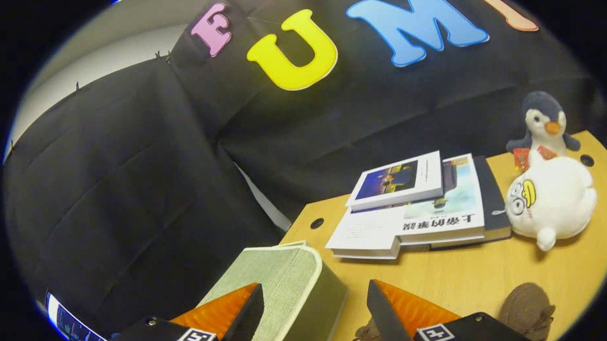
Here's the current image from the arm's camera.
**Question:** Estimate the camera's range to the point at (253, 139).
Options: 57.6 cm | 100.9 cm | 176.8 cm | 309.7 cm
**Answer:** 100.9 cm

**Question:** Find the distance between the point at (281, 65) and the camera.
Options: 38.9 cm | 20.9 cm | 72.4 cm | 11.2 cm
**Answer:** 72.4 cm

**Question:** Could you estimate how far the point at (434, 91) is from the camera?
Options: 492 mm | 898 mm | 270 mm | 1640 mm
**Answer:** 492 mm

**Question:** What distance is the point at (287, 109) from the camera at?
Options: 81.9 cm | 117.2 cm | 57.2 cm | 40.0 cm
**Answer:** 81.9 cm

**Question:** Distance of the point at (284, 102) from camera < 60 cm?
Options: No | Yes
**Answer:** No

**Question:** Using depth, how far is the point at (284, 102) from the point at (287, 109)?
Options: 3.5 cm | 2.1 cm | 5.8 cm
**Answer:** 3.5 cm

